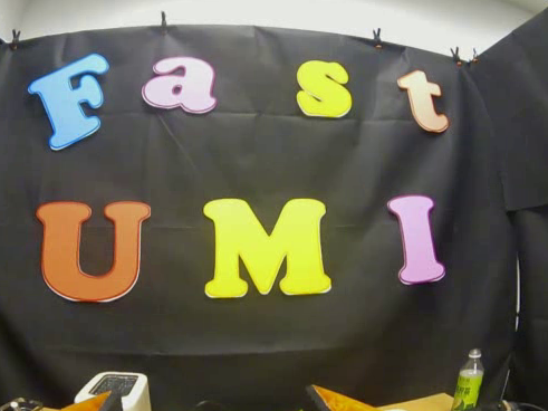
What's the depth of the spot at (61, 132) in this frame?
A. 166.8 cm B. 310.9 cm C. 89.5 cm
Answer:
C.
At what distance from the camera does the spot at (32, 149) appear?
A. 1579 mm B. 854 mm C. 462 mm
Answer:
B.
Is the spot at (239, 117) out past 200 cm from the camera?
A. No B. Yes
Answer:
A.
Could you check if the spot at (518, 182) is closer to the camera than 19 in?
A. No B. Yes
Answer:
A.
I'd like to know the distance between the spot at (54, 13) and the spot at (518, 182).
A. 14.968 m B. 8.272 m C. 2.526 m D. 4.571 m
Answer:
C.
